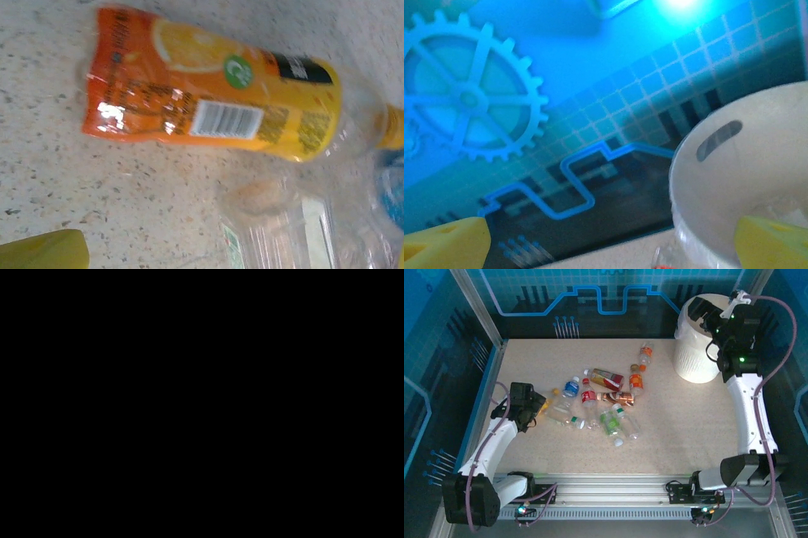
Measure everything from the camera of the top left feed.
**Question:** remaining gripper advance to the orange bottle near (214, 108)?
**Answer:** The orange bottle near (214, 108): 6.3 centimeters.

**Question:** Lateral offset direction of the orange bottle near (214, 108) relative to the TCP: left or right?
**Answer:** For the orange bottle near (214, 108), it's left.

